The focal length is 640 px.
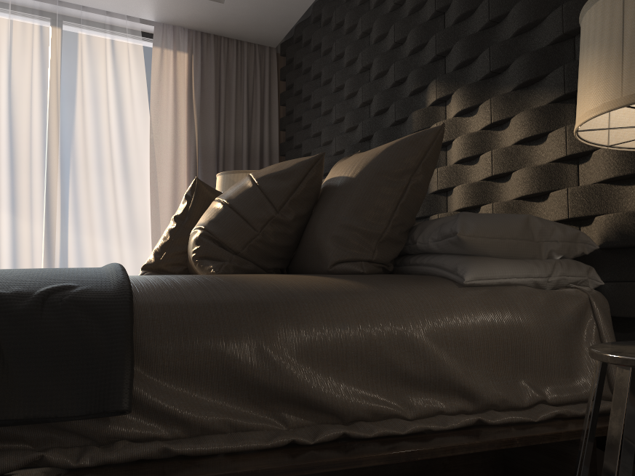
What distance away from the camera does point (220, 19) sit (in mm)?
4655

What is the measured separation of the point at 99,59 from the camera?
4.54 metres

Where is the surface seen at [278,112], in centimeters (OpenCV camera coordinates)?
(-32, -103, 527)

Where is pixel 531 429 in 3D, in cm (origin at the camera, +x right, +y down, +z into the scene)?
(48, 44, 142)

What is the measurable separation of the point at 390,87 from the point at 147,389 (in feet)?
7.71

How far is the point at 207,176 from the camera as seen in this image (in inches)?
190

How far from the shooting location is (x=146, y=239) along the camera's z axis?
463 centimetres

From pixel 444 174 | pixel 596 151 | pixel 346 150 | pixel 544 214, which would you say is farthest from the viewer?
pixel 346 150

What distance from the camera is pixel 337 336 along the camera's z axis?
1425 millimetres

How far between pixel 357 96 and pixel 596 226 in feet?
6.68

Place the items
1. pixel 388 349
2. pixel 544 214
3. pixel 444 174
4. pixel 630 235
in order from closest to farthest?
pixel 388 349
pixel 630 235
pixel 544 214
pixel 444 174

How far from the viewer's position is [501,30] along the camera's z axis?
2384mm

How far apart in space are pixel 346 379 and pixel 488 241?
589 mm

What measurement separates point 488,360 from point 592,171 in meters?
0.75

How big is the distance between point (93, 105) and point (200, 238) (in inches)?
114

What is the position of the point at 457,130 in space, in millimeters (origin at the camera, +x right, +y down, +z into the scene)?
(585, -449, 2628)

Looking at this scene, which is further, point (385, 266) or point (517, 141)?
point (517, 141)

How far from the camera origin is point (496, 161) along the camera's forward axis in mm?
2329

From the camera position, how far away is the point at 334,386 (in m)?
1.40

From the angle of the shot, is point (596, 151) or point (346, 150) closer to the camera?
point (596, 151)

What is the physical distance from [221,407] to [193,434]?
8 centimetres

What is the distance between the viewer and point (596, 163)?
1872mm

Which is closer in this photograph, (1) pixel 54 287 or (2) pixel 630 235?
(1) pixel 54 287
